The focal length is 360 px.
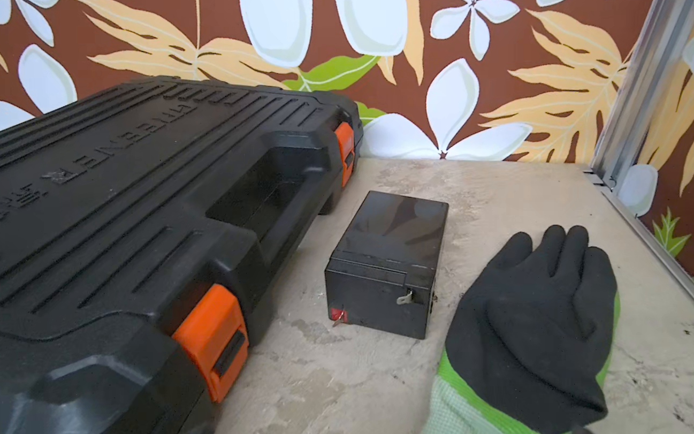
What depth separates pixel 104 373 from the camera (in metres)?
0.144

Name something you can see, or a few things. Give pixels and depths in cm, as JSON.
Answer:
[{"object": "glove", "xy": [529, 329], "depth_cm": 21.4}, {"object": "case", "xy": [96, 257], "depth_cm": 19.8}, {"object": "small box", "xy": [387, 267], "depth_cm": 22.6}]

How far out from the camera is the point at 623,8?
38.9 centimetres

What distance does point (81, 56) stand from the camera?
481mm

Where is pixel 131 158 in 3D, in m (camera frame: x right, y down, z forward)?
(-0.159, -0.039, 0.293)

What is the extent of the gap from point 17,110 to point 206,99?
309 millimetres

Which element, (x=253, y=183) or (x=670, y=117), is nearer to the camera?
(x=253, y=183)

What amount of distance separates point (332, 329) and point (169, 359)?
0.115m

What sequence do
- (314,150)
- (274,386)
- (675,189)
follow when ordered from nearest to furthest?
1. (274,386)
2. (314,150)
3. (675,189)

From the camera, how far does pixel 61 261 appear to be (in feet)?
0.653

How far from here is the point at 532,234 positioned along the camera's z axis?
0.325m

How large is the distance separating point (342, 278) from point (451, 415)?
0.318 feet

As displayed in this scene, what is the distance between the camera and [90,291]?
0.584ft

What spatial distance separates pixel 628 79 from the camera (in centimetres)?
41.6

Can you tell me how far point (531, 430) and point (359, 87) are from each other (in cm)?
39.6

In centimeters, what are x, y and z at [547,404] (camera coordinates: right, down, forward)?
(10.6, 9.2, 17.5)

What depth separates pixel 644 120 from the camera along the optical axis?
16.45 inches

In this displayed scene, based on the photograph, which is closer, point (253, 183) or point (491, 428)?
point (491, 428)
